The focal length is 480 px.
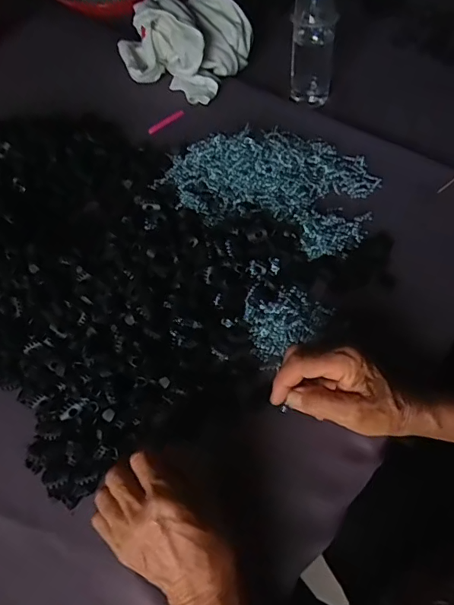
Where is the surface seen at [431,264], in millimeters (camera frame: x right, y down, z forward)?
(235, -43, 554)

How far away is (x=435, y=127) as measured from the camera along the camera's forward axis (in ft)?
2.560

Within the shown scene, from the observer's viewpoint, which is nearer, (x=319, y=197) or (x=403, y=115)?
(x=319, y=197)

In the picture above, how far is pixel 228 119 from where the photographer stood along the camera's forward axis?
2.300 feet

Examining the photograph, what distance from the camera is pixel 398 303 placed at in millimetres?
511

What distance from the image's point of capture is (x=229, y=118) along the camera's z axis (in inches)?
27.66

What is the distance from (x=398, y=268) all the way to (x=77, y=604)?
0.436m

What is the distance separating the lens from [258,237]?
0.520 m

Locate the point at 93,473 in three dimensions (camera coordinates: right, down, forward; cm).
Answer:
(-11.2, 14.3, 41.0)

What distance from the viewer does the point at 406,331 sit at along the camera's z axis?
492 mm

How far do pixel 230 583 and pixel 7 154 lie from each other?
53.0cm

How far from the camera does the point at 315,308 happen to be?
496 mm

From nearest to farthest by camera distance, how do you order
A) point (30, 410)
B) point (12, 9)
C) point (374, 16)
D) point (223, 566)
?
point (223, 566)
point (30, 410)
point (374, 16)
point (12, 9)

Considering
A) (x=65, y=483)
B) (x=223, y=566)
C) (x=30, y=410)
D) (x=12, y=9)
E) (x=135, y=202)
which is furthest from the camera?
(x=12, y=9)

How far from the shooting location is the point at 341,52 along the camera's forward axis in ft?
2.580

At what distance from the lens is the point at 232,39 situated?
0.750 m

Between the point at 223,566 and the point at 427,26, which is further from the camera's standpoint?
the point at 427,26

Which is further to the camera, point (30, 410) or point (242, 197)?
point (242, 197)

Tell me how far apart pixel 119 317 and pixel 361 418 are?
0.238 metres

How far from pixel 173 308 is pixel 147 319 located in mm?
28

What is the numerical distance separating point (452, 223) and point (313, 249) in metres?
0.204

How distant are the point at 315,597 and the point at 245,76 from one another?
71.1cm

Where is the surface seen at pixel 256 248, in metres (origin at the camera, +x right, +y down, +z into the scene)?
(0.032, -0.058, 0.517)
